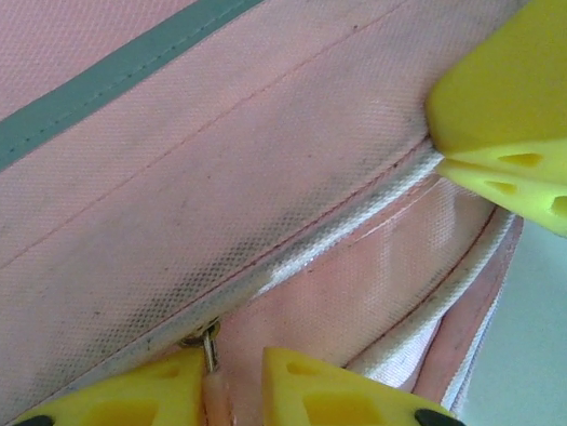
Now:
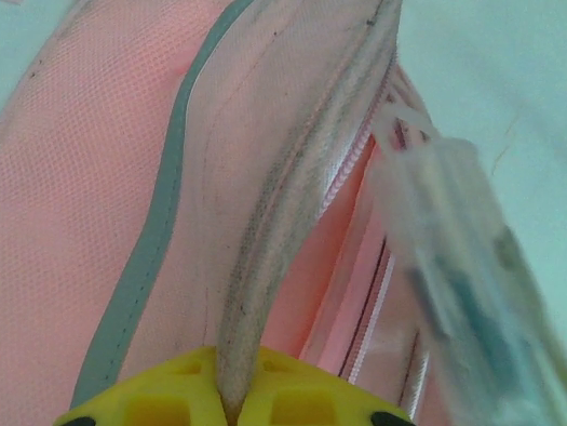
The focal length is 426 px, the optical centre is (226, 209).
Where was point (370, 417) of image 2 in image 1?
on the gripper
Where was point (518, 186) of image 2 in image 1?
out of view
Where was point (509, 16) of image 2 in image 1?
out of view
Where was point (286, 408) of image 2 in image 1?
on the gripper
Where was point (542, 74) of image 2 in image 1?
out of view
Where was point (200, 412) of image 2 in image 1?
on the gripper
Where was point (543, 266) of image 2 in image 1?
out of view
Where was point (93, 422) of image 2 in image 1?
on the gripper
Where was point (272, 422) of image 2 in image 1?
on the gripper
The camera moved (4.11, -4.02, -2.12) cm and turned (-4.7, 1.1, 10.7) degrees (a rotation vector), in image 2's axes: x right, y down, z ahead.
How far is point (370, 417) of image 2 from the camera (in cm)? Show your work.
In image 1: it moves with the camera, so can't triangulate
Depth: about 6.2 cm
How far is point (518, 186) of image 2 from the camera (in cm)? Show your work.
In image 1: out of view, so can't triangulate
Depth: about 32.3 cm
